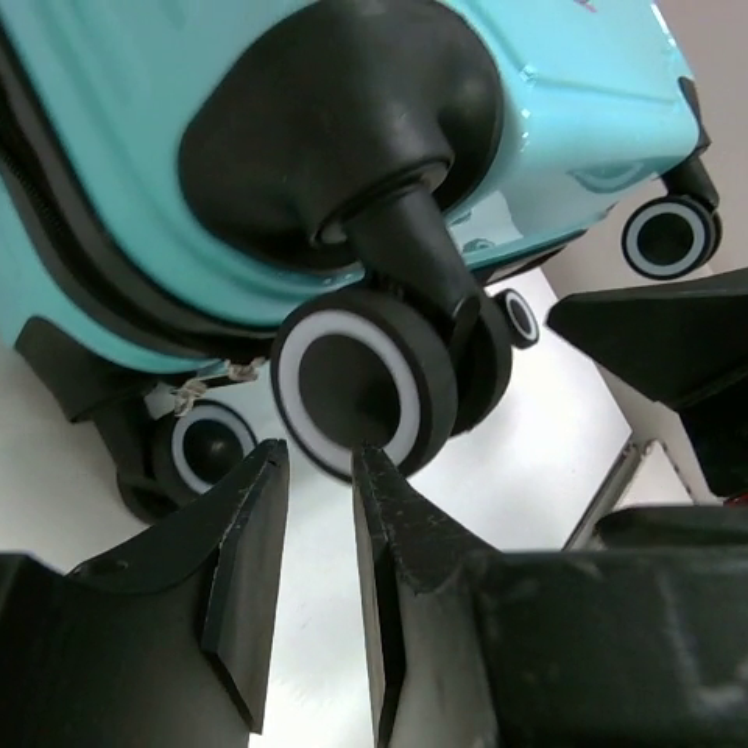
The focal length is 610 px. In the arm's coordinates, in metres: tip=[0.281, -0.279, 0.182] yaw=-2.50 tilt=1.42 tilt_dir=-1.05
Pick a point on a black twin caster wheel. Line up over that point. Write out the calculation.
Black twin caster wheel: at (362, 370)
Where the gripper would land: (81, 567)
Gap right in the image ≈ 0.011 m
Gap up in the image ≈ 0.023 m
Image right, in the arm's axes = (cos(yaw), sin(yaw)) = (cos(-2.50), sin(-2.50)) = (-0.801, -0.598)
Image up, in the arm's axes = (-sin(yaw), cos(yaw)) = (0.598, -0.801)
Move = gap right × image right + gap up × image up = 0.011 × (-0.801, -0.598) + 0.023 × (0.598, -0.801) = (0.005, -0.025) m
Target = tip + move = (0.281, -0.279) + (0.005, -0.025) = (0.286, -0.304) m
Length of the move = √(0.005² + (-0.025)²) = 0.025 m
Lined up to begin with (within 0.02 m)? 0.025 ≥ 0.02, so no
